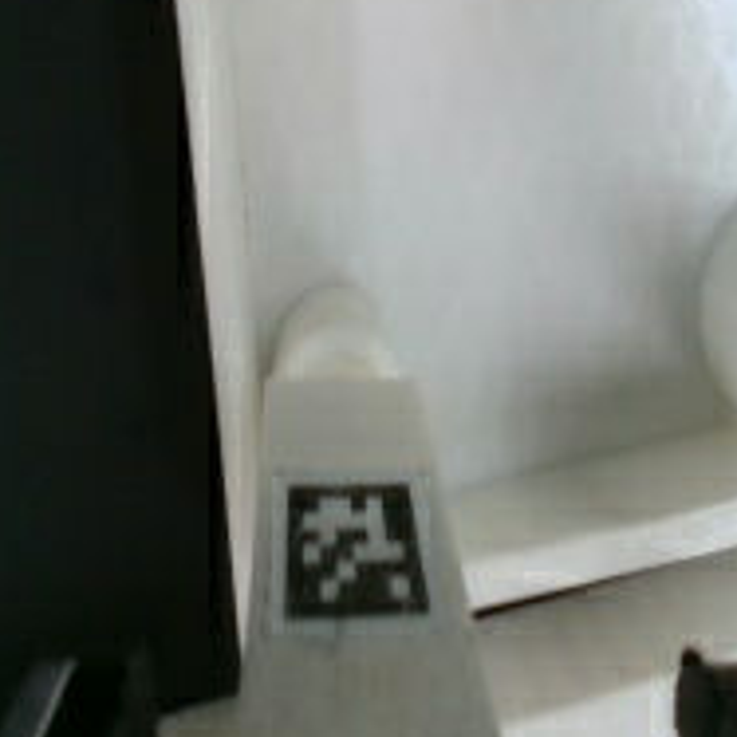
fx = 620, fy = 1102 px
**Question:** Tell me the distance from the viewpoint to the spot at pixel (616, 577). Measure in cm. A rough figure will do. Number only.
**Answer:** 17

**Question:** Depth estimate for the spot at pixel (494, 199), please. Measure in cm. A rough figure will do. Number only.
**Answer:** 16

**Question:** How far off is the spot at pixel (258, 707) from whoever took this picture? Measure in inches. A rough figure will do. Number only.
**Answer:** 3

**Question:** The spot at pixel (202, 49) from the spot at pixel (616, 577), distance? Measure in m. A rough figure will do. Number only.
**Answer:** 0.13

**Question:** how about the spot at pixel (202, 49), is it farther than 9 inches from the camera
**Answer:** no

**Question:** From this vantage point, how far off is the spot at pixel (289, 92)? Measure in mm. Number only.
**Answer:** 153

